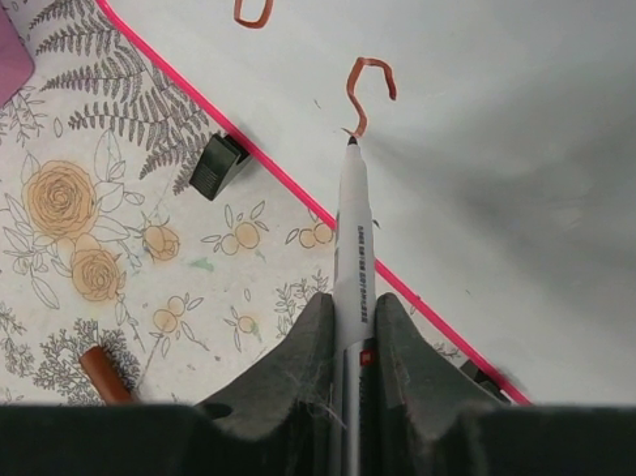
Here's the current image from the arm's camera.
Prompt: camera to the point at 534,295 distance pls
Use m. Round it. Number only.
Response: 0.18

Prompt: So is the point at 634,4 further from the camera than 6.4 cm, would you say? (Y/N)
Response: Y

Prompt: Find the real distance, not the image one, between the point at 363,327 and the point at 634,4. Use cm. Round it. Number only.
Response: 9

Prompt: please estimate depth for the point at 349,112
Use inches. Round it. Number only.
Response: 7

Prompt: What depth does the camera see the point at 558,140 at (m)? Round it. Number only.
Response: 0.14

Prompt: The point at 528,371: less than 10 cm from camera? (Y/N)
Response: N

